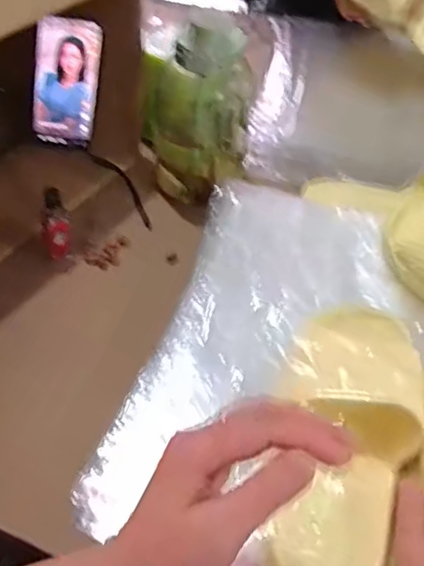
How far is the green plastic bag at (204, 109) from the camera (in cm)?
68.2
